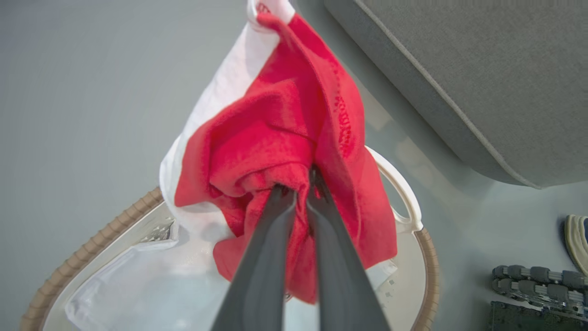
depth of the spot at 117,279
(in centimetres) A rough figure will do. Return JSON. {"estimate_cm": 18}
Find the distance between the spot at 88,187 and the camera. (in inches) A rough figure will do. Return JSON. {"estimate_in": 11}
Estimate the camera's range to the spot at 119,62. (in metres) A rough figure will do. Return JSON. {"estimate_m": 0.34}
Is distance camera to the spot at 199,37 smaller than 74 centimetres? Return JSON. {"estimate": true}
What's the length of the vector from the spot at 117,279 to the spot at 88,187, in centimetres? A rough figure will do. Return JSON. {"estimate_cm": 18}
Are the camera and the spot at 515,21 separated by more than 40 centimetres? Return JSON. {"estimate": false}
